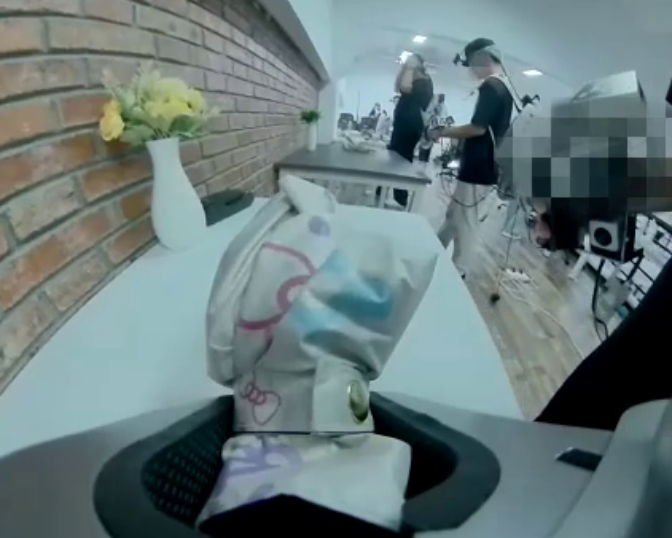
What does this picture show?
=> A gripper is at a pale table with a patterned, light-coloured fabric item in front of it, beside a brick wall and a white vase of yellow flowers, with people standing in the room beyond.
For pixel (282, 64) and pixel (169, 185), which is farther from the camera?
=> pixel (282, 64)
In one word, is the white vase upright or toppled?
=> Upright
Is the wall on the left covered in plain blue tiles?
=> No, it is brick.
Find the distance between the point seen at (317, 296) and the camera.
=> about 80 mm
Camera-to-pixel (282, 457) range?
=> about 59 mm
